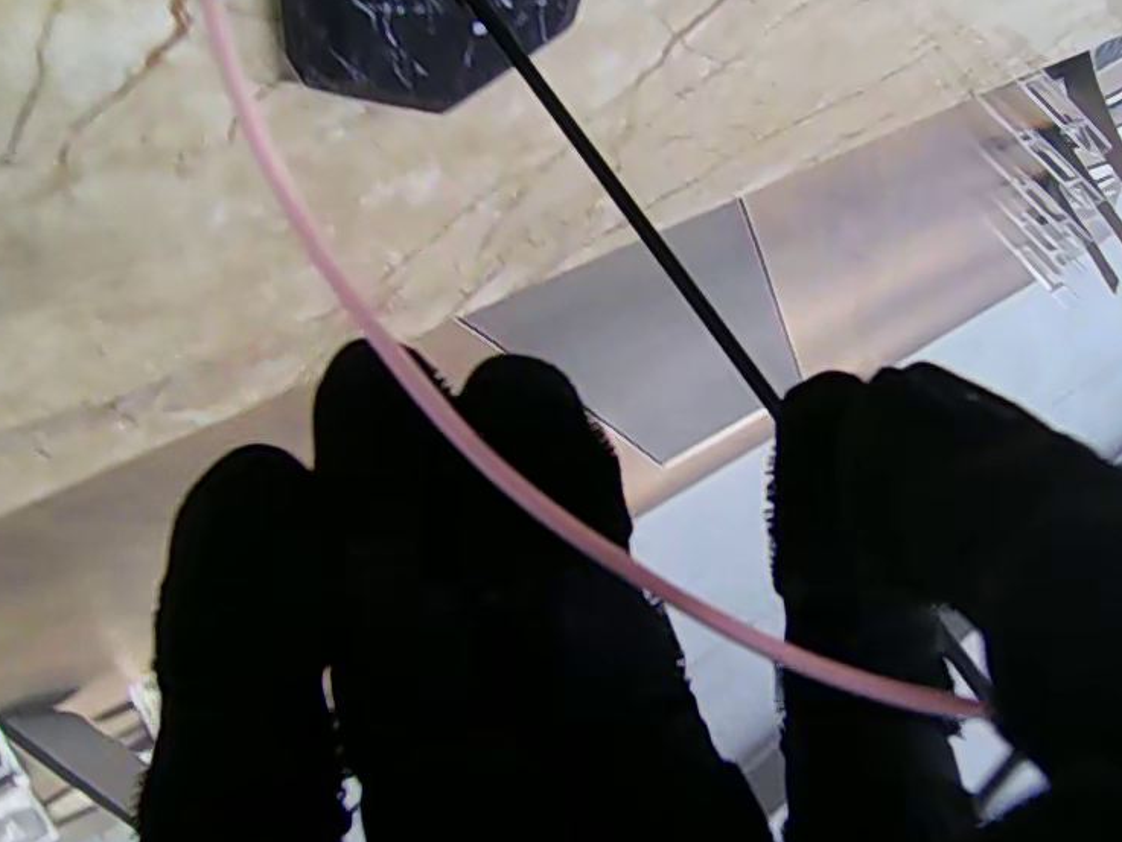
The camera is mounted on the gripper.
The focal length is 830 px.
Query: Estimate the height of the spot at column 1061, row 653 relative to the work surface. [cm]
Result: 20.1 cm
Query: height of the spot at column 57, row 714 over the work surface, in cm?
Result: 7.3 cm
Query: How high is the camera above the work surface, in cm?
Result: 18.3 cm
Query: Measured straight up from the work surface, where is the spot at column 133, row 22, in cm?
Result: 0.0 cm
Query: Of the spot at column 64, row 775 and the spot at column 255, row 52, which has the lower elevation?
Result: The spot at column 255, row 52
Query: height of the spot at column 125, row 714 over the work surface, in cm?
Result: 8.7 cm
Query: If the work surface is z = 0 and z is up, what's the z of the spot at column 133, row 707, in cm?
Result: 8.6 cm
